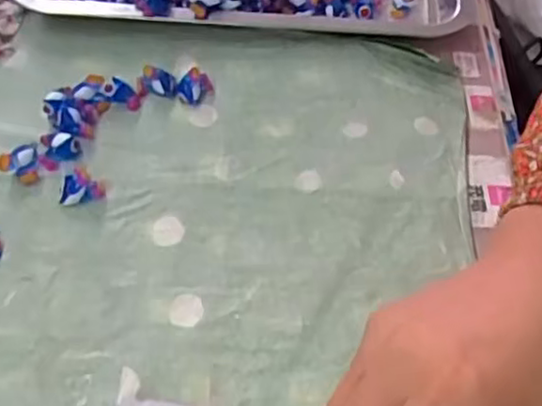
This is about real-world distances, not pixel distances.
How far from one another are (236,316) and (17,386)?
0.337ft

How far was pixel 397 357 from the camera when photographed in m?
0.248

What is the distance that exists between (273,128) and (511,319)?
203 mm

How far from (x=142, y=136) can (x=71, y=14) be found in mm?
96

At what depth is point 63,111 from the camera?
39.1cm

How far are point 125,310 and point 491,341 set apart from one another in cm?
18.2

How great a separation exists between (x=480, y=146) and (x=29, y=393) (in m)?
0.278

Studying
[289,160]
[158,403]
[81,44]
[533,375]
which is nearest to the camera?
[533,375]

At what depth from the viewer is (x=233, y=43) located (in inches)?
17.31

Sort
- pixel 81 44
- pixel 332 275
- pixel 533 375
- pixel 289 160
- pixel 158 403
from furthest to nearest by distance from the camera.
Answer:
pixel 81 44
pixel 289 160
pixel 332 275
pixel 158 403
pixel 533 375

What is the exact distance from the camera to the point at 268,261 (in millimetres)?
362

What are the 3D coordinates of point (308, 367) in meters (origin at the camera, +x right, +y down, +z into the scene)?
(0.018, 0.078, 0.331)

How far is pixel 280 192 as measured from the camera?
38.5cm

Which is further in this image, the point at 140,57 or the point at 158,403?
the point at 140,57

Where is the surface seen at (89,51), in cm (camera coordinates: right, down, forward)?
(-11.6, -9.8, 43.9)

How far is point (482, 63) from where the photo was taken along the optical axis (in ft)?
1.478

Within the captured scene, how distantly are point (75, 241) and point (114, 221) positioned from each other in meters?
0.022

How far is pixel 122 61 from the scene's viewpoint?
0.441m

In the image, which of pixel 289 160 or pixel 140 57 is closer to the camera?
pixel 289 160

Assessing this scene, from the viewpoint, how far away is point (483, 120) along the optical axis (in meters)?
0.418

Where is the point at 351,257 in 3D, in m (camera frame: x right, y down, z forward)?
(0.043, 0.029, 0.364)

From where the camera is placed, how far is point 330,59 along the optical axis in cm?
43.5

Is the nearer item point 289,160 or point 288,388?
point 288,388
